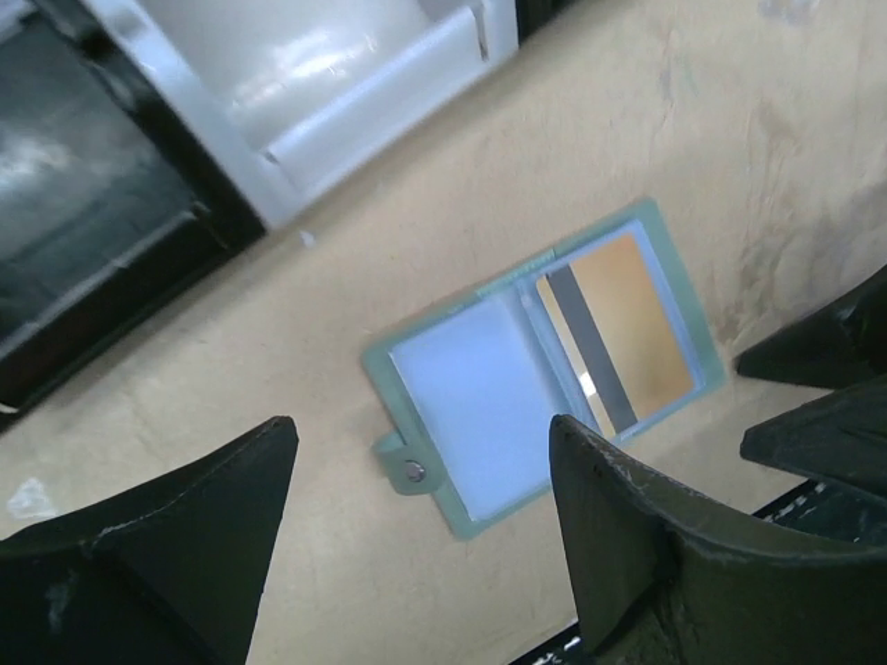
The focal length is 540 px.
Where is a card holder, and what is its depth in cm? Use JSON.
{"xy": [589, 333], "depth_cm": 26.1}
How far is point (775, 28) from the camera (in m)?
0.273
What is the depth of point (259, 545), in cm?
11.7
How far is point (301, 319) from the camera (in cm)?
23.1
